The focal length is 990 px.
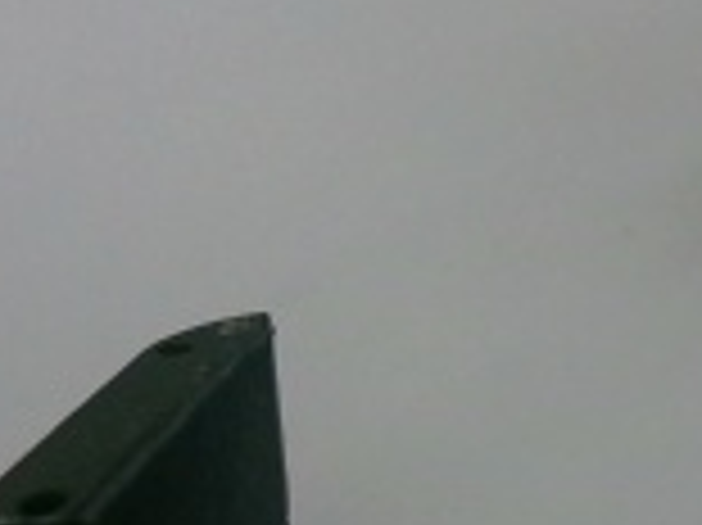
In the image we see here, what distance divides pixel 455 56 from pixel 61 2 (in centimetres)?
16.6

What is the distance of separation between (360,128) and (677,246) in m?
0.12

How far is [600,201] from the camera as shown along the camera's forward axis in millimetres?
329

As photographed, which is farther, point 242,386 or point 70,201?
point 70,201

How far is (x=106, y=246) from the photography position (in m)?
0.32

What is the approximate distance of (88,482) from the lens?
0.07 m

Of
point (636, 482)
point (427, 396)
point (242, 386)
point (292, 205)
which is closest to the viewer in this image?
point (242, 386)

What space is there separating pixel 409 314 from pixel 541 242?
0.05 meters

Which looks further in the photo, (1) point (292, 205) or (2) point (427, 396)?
(1) point (292, 205)

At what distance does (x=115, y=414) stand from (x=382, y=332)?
20.3 cm

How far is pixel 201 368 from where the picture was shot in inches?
3.51

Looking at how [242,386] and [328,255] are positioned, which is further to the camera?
[328,255]

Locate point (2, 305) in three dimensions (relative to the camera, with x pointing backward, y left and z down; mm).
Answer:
(-300, 93, 12)

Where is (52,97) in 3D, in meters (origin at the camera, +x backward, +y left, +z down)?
(-0.388, 0.104, -0.059)

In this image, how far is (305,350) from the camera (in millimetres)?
280

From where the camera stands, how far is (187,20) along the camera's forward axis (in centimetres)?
43.6

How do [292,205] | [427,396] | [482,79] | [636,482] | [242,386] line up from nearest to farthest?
[242,386] → [636,482] → [427,396] → [292,205] → [482,79]

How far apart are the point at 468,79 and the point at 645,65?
7.7 centimetres

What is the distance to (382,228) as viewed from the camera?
1.056ft

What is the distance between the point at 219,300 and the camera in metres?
0.30

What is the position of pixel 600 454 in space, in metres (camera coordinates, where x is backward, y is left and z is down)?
(-0.244, -0.063, 0.049)

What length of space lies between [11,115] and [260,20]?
0.11m

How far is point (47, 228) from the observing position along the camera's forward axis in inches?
12.89
